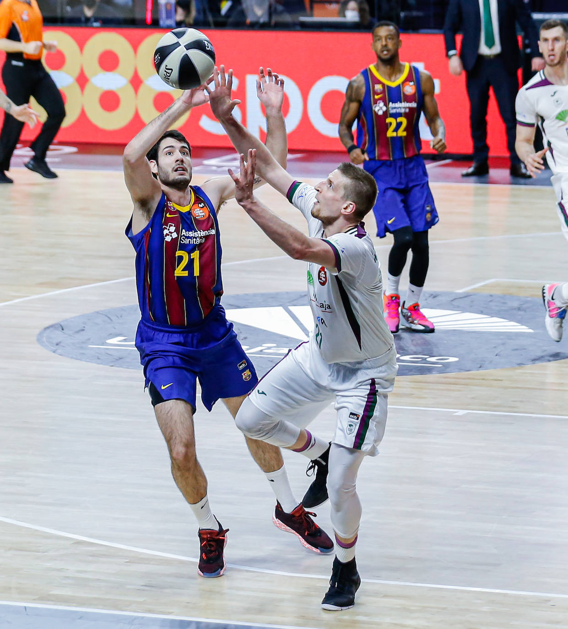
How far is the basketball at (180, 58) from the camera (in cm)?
1098.4
